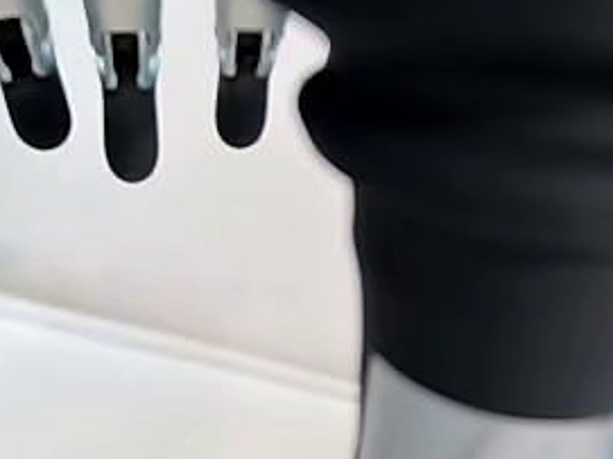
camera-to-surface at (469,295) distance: 6.3 cm
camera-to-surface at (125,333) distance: 24.0 cm
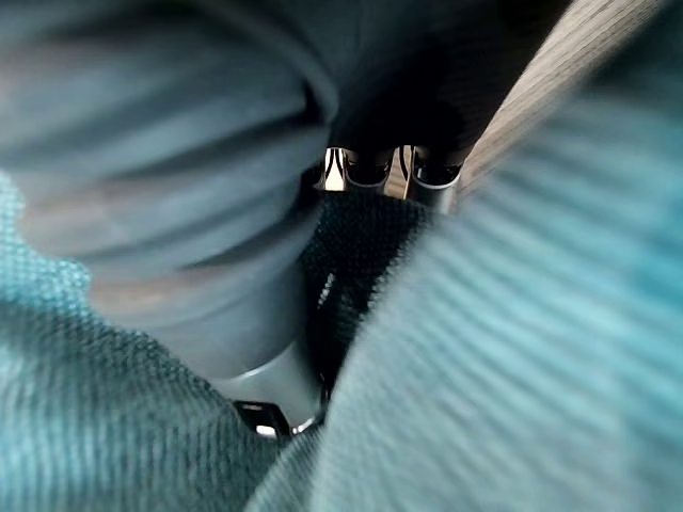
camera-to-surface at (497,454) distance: 4.1 cm
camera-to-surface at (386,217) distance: 10.2 cm
